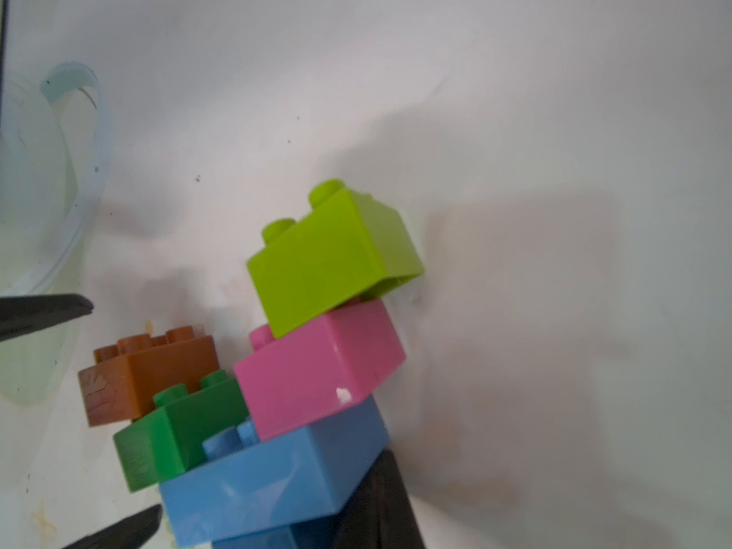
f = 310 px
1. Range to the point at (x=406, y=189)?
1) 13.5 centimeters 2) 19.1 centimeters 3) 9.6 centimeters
3
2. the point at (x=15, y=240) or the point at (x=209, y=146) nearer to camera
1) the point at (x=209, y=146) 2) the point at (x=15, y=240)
1
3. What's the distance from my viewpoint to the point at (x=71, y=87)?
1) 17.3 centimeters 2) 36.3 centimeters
1
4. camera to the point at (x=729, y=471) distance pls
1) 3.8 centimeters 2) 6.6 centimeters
2
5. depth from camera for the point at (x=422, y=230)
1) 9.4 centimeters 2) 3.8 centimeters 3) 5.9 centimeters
1
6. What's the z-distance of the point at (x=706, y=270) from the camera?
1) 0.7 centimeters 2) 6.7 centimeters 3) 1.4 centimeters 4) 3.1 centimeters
2
